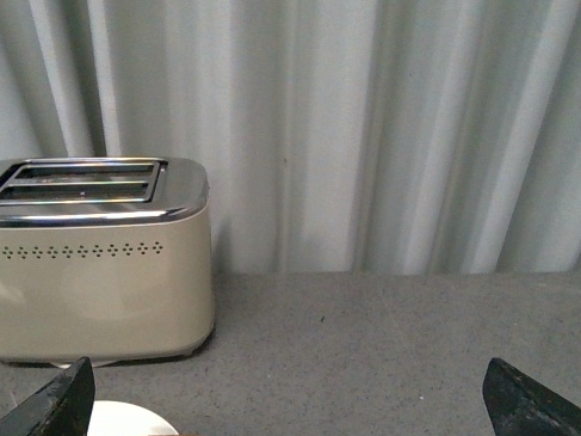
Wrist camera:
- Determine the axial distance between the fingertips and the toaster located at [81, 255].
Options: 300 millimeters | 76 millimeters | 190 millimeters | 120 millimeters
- 300 millimeters
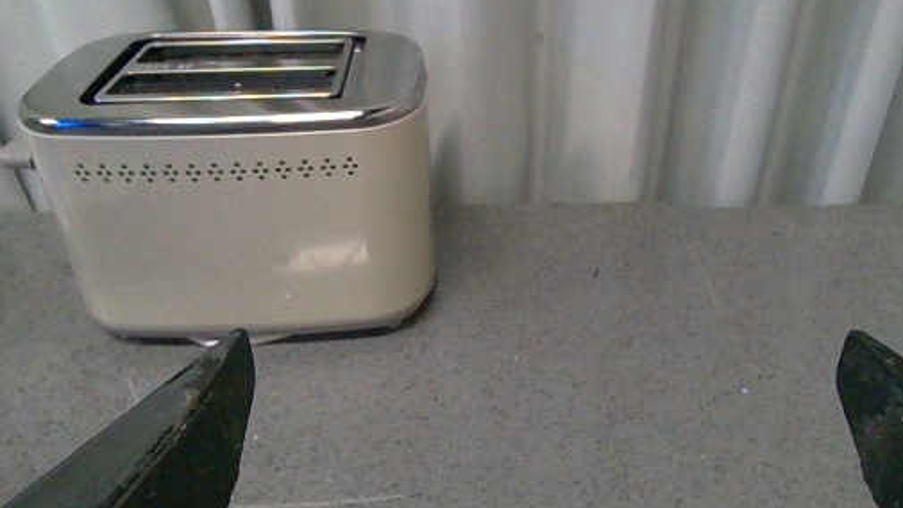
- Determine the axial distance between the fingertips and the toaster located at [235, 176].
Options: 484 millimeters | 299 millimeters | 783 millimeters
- 299 millimeters
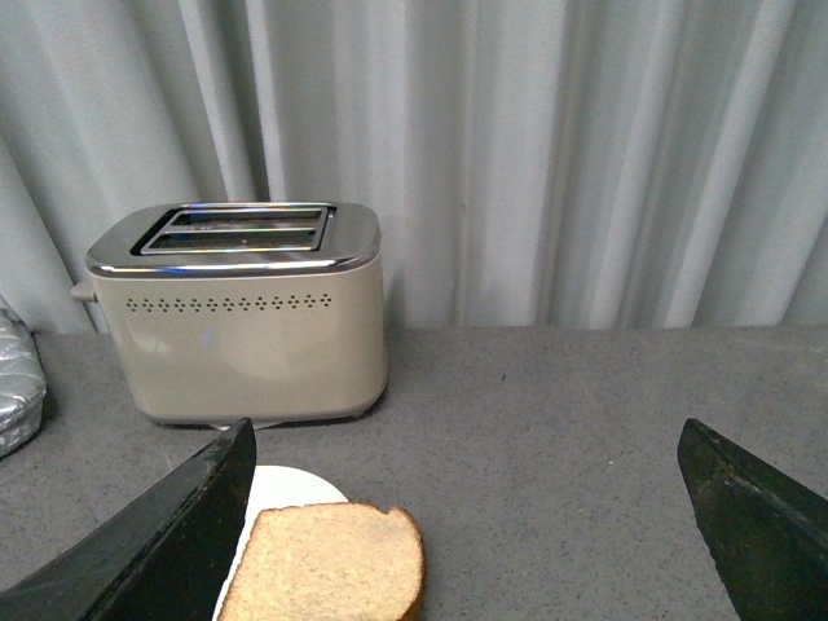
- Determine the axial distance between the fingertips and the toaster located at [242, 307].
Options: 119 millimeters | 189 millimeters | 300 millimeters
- 300 millimeters
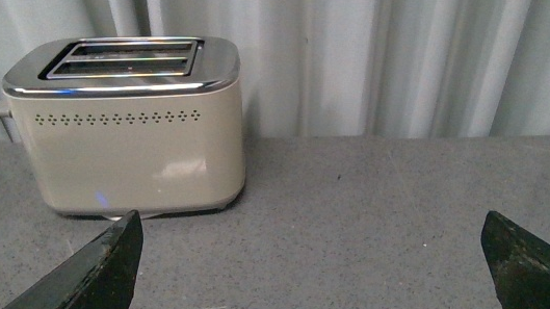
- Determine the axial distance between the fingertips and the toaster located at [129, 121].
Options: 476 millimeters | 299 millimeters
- 299 millimeters
